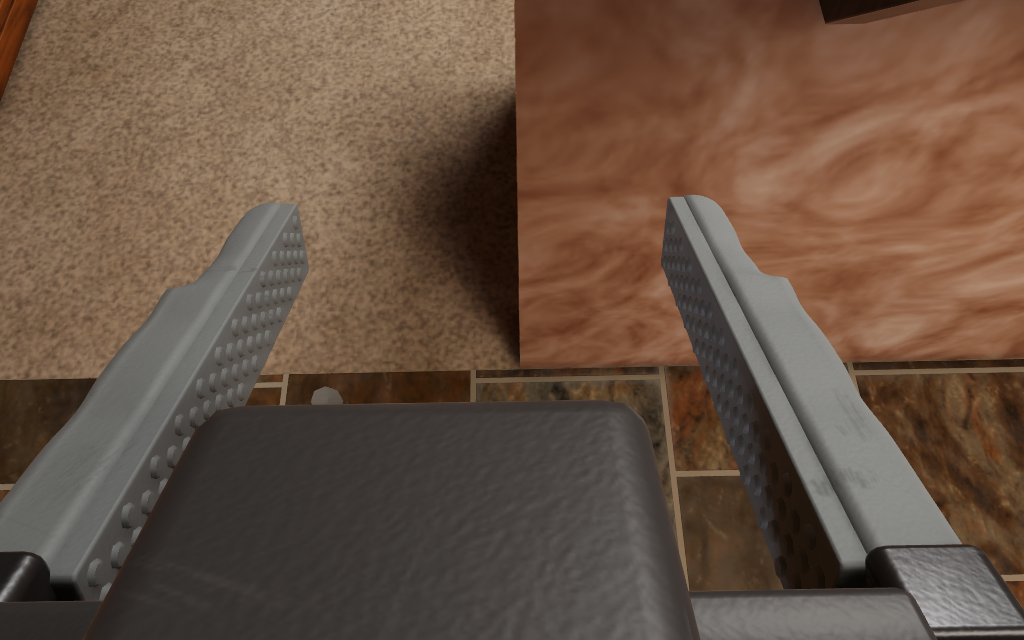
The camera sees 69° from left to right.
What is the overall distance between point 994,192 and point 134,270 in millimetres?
1426

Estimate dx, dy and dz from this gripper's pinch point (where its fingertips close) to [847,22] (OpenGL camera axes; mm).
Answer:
(275, 219, -425)

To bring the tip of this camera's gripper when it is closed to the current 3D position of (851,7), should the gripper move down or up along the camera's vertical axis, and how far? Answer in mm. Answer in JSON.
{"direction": "up", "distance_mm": 215}

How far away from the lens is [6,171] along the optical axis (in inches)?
61.18

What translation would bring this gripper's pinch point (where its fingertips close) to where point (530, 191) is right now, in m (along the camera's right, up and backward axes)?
(0.028, 0.129, -0.688)

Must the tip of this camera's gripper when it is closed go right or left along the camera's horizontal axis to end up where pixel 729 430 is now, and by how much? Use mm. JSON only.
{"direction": "right", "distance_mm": 41}

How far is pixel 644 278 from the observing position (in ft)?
3.43

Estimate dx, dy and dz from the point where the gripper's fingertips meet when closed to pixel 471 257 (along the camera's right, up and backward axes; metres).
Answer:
(-0.073, 0.103, -1.277)

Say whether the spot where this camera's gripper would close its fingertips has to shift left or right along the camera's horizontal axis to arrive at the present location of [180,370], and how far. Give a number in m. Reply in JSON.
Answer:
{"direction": "left", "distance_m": 0.043}

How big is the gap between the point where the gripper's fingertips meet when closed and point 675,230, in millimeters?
42

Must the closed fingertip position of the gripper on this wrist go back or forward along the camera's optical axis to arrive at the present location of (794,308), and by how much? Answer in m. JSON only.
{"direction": "back", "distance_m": 0.046}

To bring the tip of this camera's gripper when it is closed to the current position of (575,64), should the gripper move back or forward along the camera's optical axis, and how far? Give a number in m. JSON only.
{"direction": "forward", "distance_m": 0.513}

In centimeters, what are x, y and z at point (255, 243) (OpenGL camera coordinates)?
(-5.0, 1.5, -14.6)

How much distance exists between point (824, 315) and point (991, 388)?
0.41 metres

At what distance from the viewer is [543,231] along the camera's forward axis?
932 millimetres

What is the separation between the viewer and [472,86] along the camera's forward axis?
1.64 m

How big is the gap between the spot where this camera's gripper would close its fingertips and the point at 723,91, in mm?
620

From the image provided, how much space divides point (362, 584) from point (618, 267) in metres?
0.99

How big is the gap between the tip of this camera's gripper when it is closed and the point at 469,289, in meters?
1.25

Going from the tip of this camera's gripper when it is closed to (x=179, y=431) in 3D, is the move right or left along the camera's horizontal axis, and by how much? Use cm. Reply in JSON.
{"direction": "left", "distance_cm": 4.0}
